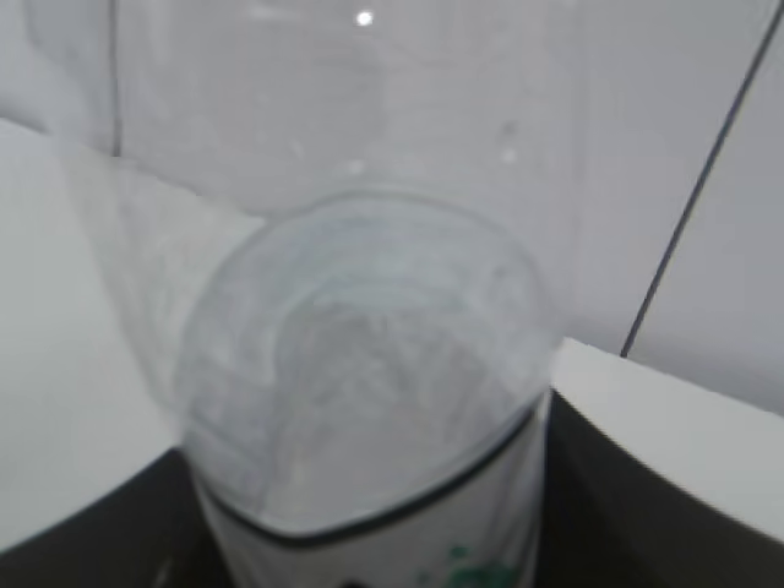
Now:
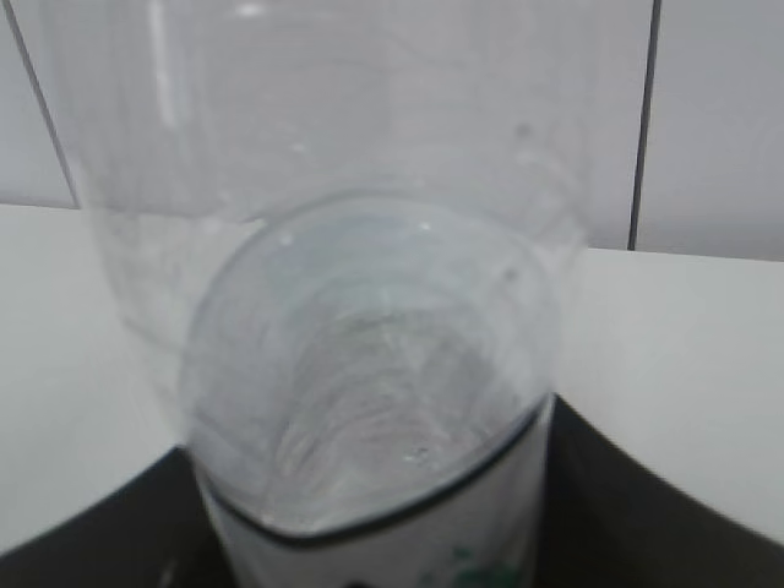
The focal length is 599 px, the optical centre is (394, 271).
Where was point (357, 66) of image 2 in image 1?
[430, 132]
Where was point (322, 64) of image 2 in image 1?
[400, 120]
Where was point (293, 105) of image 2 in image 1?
[360, 147]
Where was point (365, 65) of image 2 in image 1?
[439, 134]
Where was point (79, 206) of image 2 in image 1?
[112, 158]
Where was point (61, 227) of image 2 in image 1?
[93, 176]
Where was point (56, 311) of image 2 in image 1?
[74, 266]
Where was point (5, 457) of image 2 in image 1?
out of view
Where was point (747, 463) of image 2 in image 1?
out of view
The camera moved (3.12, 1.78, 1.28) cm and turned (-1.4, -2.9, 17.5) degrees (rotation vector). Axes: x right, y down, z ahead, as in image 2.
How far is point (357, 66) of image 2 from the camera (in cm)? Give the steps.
Match in image 1: (430, 132)
Lens distortion: small
Without the rotation = (430, 132) rotated by (1.4, 2.9, -17.5) degrees = (414, 107)
Disparity in x = 414 − 357 = 57 px
Pixels from centre = 414 − 394 = 20 px
Depth = (focal length × move right − pixels from centre × move ahead) / disparity = (599 × 3.12 − 20 × 1.28) / 57 = (1868.88 − 25.6) / 57 = 1843.28 / 57 = 32.3 cm
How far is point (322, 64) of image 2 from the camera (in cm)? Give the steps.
Match in image 1: (400, 120)
Lens distortion: small
Without the rotation = (400, 120) rotated by (1.4, 2.9, -17.5) degrees = (382, 105)
Disparity in x = 382 − 322 = 60 px
Pixels from centre = 382 − 394 = -12 px
Depth = (focal length × move right − pixels from centre × move ahead) / disparity = (599 × 3.12 − (-12) × 1.28) / 60 = (1868.88 − (-15.36)) / 60 = 1884.24 / 60 = 31.4 cm
